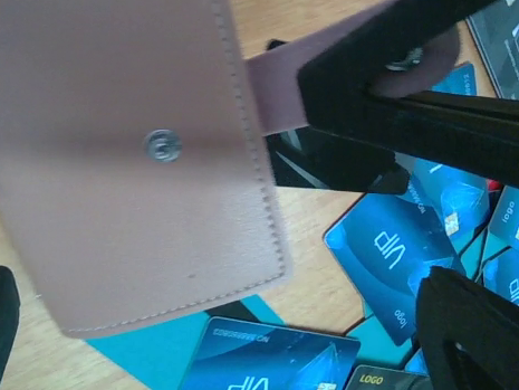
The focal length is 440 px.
Quick one: is the taupe card holder at (85,64) closer to the lens than the blue card at (248,363), or farther? Answer in JSON.
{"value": "closer"}
Which horizontal direction does the blue card at (248,363) take toward the black card at (509,28) in this image, right or left? Answer in JSON.
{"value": "right"}
Starting from the blue card at (248,363), which way in the image do you go to reach the taupe card holder at (85,64): up or down? Answer in JSON.
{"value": "up"}
In the camera view, which horizontal direction from the taupe card holder at (85,64) is the gripper in? Answer in JSON.
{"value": "right"}
